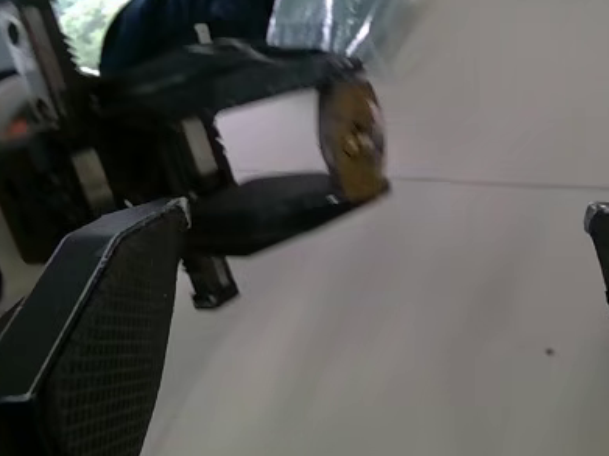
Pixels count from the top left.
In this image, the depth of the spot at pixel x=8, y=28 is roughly 5.9 inches.
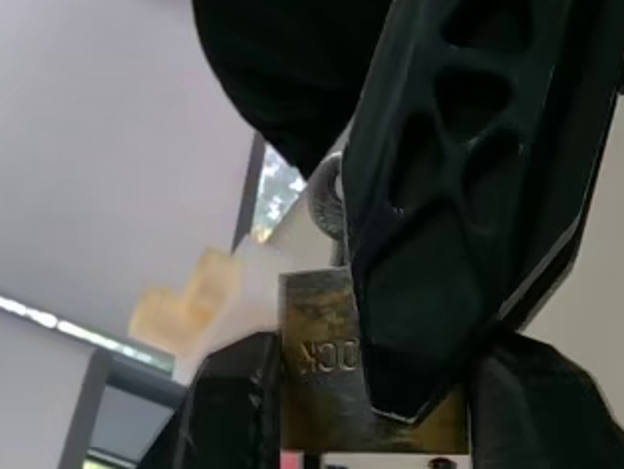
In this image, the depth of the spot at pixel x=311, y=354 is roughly 3.7 inches.
